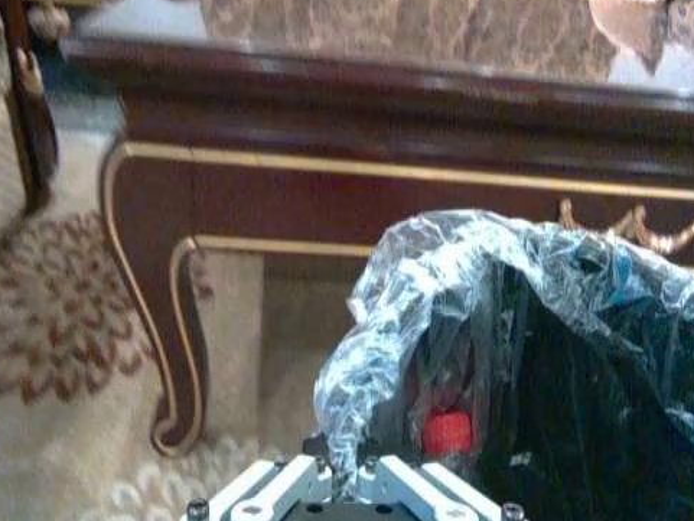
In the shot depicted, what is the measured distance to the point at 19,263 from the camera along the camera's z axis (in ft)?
3.496

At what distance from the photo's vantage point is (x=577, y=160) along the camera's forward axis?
0.652m

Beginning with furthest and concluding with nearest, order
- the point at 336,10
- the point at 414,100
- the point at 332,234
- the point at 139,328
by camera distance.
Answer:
the point at 139,328, the point at 336,10, the point at 332,234, the point at 414,100

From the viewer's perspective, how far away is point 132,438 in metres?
0.781

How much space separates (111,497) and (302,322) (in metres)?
0.489

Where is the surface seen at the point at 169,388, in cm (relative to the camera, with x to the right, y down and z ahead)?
(-28.0, 15.0, 71.0)

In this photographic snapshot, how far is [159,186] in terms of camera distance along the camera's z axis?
586 millimetres

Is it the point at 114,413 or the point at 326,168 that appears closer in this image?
the point at 326,168

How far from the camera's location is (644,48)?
80.1cm

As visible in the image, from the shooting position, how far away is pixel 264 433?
0.830m

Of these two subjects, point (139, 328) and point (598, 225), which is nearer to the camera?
point (598, 225)

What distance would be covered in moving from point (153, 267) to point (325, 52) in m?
0.314

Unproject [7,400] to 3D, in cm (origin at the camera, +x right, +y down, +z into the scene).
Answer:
(-61.7, 19.0, 79.4)

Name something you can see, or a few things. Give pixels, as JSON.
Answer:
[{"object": "red cap", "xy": [446, 433]}]

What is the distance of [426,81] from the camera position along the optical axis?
561 millimetres

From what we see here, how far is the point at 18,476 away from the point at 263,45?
0.638 m

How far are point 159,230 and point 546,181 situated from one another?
0.524 metres

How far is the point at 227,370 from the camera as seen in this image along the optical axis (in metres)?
0.926
